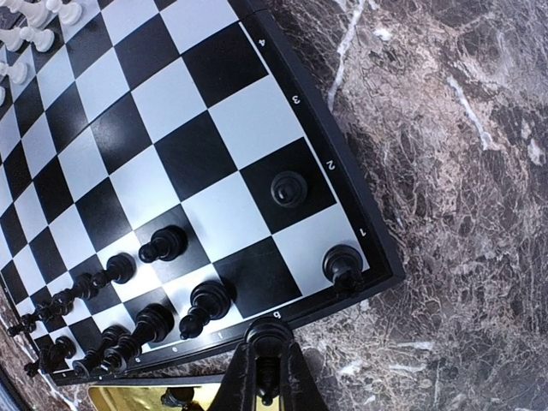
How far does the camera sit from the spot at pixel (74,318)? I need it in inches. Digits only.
6.1
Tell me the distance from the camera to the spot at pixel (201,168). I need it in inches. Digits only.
5.1
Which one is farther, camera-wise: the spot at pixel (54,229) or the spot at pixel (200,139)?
spot at pixel (54,229)
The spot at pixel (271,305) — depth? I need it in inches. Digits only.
5.2
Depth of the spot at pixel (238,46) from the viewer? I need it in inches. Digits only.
4.7
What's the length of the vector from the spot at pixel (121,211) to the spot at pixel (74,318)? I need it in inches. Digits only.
3.5
